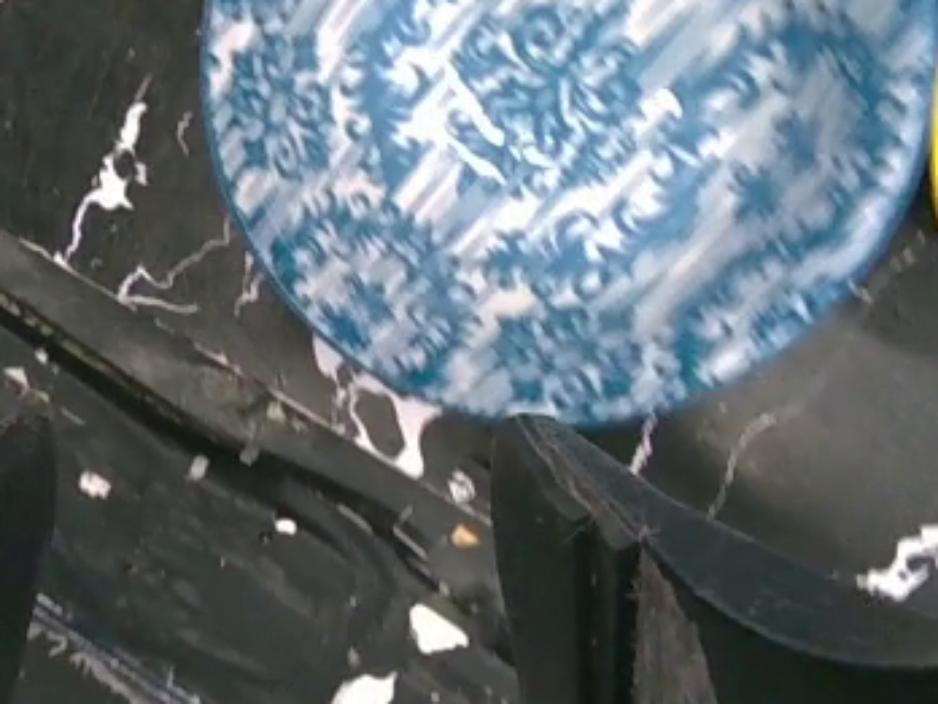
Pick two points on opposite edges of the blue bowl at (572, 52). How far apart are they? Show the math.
True span ≈ 11.7 cm
Opposite edges: (202, 24), (930, 86)
Span in pixels = √((930 − 202)² + (86 − 24)²) = 731 px
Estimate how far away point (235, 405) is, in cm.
26.1
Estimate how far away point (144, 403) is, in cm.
26.6
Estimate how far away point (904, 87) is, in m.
0.167
